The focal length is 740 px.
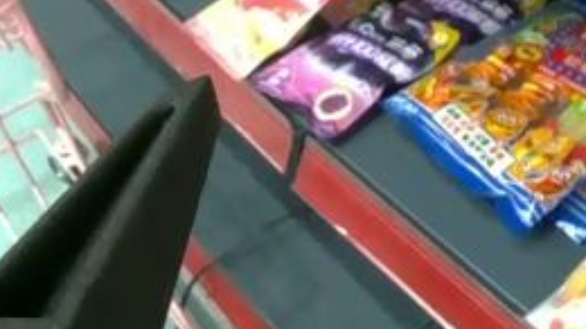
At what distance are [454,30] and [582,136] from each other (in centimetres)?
17.9

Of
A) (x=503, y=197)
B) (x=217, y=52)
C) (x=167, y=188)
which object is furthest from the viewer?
(x=217, y=52)

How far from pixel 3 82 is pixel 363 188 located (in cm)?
121.3

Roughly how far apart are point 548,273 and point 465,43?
0.23 m

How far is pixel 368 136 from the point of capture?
571mm

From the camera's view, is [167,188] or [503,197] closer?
[167,188]

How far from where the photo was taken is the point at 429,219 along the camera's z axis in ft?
1.68

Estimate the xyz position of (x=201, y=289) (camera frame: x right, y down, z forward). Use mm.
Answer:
(-114, 166, 1045)

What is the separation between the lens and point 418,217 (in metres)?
0.52

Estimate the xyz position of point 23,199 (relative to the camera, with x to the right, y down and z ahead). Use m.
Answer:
(-0.428, 0.055, 1.333)

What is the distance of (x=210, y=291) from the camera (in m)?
1.02

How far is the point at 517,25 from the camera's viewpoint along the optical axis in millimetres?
592

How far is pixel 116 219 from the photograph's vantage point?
9.8cm

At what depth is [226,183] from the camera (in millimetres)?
1110

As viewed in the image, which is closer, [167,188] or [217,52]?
[167,188]

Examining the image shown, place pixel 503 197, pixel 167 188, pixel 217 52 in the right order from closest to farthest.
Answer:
pixel 167 188, pixel 503 197, pixel 217 52

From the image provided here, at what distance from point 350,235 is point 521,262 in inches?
5.45

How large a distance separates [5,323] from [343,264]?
0.91 metres

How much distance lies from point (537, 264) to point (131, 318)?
412 mm

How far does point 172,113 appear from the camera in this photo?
119mm

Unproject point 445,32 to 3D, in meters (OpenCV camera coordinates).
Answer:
(0.132, -0.114, 0.628)

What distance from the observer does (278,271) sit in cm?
100.1
